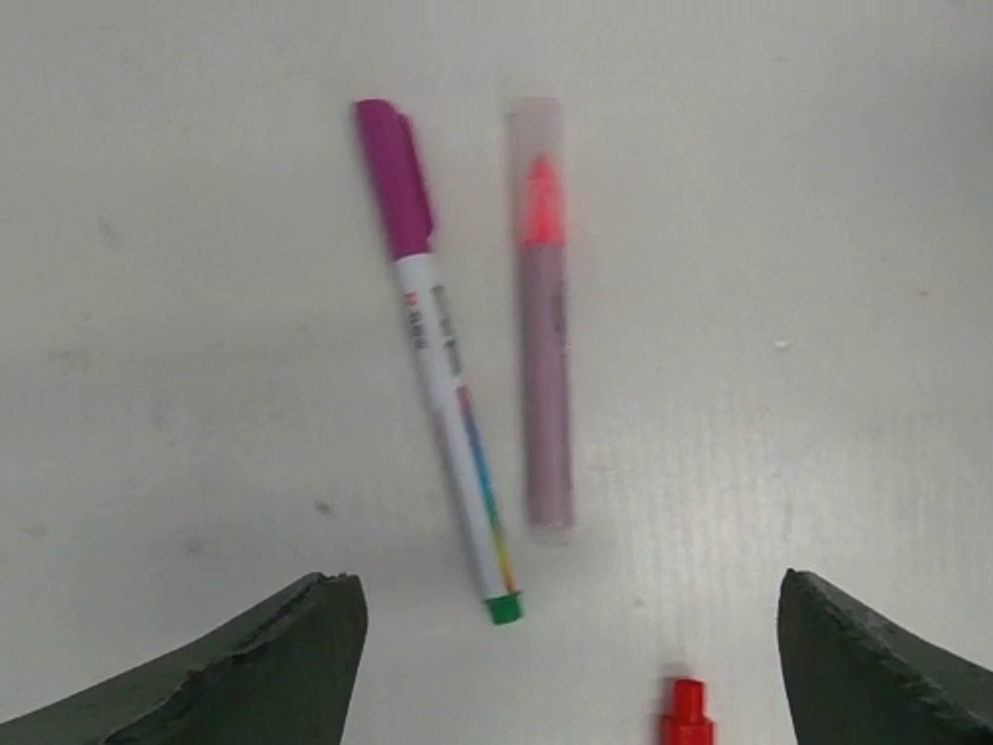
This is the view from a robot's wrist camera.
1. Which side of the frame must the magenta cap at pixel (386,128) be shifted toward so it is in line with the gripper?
Right.
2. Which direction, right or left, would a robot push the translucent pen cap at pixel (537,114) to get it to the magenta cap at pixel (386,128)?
Left.
